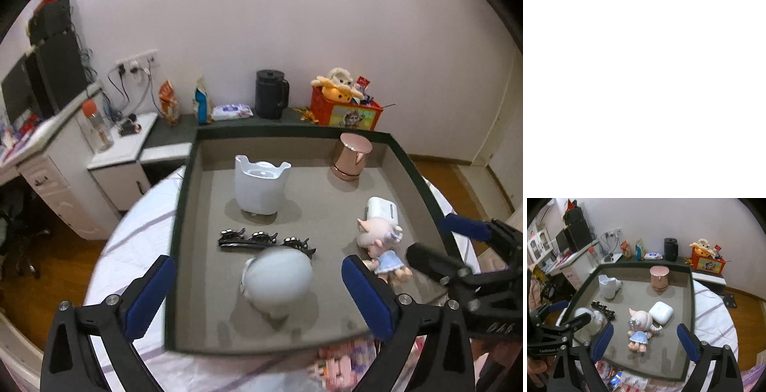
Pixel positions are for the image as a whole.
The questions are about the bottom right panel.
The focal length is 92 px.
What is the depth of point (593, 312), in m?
0.160
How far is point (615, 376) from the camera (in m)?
0.119
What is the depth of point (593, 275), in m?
0.249
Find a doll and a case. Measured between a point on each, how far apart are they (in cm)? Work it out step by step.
Doll: pixel (640, 329), depth ≈ 15.1 cm
Case: pixel (661, 312), depth ≈ 17.2 cm
Gap in the image plane ≈ 4.6 cm
Depth gap = 17.2 - 15.1 = 2.1 cm
Total distance = √(gap in the image plane² + depth gap²) = √(4.6² + 2.1²) = 5.1 cm
